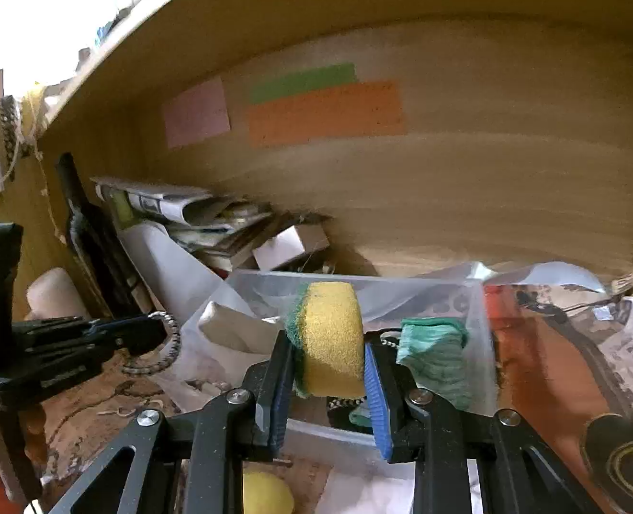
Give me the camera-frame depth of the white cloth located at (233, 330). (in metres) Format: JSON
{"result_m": 0.208}

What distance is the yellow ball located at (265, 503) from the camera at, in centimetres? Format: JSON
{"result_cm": 13.2}

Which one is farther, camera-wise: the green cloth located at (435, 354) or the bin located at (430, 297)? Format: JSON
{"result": "bin"}

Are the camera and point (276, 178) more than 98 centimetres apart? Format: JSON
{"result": false}

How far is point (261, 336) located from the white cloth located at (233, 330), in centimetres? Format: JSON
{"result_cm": 2.4}

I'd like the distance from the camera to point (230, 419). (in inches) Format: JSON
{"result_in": 2.6}

